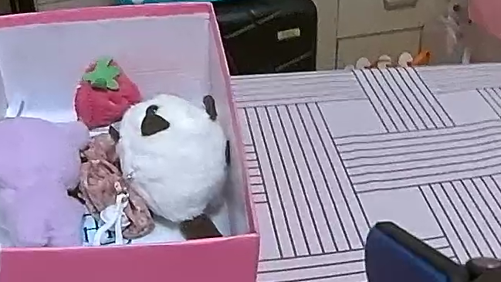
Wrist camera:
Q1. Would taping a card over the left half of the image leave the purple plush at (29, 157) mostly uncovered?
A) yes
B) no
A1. B

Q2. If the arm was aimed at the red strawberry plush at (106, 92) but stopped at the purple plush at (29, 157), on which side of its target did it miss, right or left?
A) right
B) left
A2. B

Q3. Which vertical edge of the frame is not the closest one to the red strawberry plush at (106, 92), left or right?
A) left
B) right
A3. B

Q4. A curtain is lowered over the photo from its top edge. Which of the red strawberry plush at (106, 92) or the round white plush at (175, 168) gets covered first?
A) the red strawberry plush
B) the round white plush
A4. A

